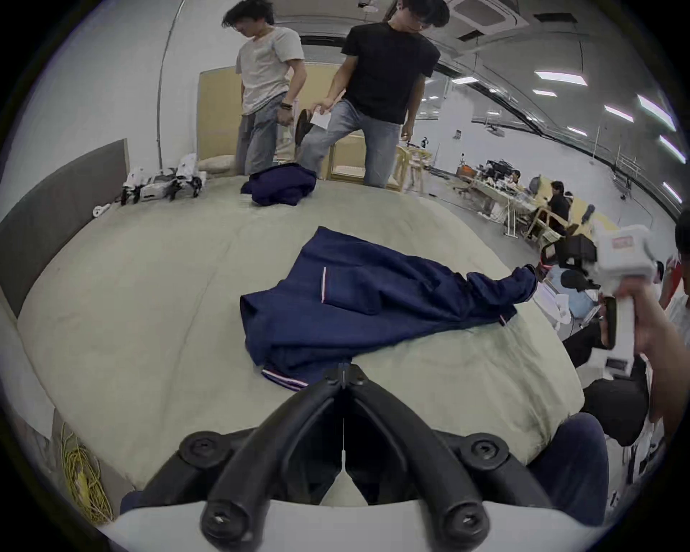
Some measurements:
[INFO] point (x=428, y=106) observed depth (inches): 198.8
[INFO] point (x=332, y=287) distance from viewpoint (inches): 13.6
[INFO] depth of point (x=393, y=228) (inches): 24.6
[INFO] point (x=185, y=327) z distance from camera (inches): 9.8
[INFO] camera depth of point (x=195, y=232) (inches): 17.9
